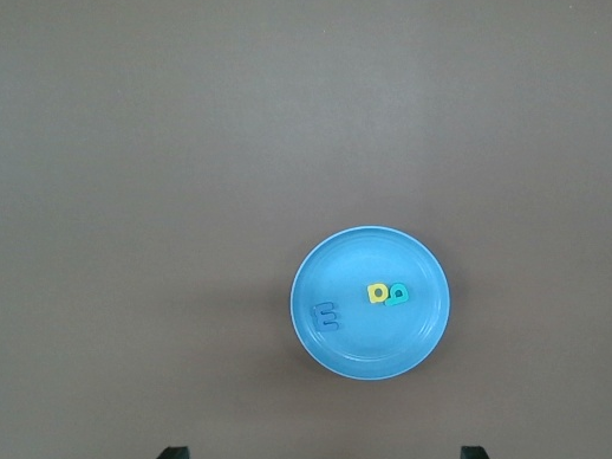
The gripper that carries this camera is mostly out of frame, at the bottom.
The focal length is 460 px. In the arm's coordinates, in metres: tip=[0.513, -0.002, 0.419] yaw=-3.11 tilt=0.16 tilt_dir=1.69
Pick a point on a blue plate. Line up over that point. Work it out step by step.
Blue plate: pixel (369, 304)
Spot straight below the gripper: (342, 251)
Offset right in the picture ≈ 0.033 m
Offset up in the picture ≈ -0.069 m
Picture right, in the arm's axes = (cos(yaw), sin(yaw)) = (cos(-3.11), sin(-3.11)) = (-1.000, -0.032)
Picture up, in the arm's axes = (-sin(yaw), cos(yaw)) = (0.032, -1.000)
Move = offset right * picture right + offset up * picture up = 0.033 * (-1.000, -0.032) + (-0.069) * (0.032, -1.000) = (-0.035, 0.068) m
Goal = tip + move = (0.513, -0.002) + (-0.035, 0.068) = (0.478, 0.066) m
Distance to move = sqrt((-0.035)^2 + 0.068^2) = 0.076 m
Lined up already (within 0.02 m)? 0.076 >= 0.02, so no
